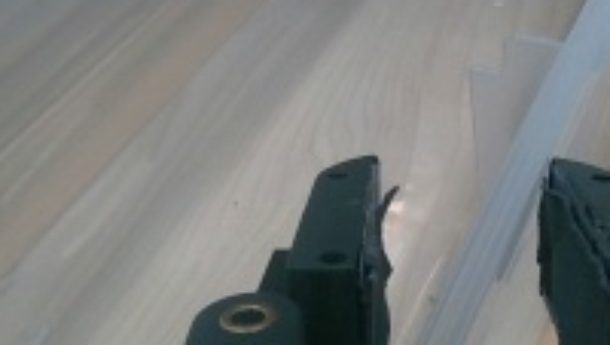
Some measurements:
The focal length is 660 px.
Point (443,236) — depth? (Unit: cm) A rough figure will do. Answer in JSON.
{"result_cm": 21}
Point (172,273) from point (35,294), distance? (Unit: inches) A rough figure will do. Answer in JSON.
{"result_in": 2}
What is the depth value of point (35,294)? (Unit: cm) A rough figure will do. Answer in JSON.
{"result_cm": 24}
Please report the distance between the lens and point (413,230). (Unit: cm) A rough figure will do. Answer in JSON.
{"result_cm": 22}
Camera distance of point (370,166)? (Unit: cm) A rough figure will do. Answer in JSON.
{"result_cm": 11}
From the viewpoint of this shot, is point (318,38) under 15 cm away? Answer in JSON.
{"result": false}
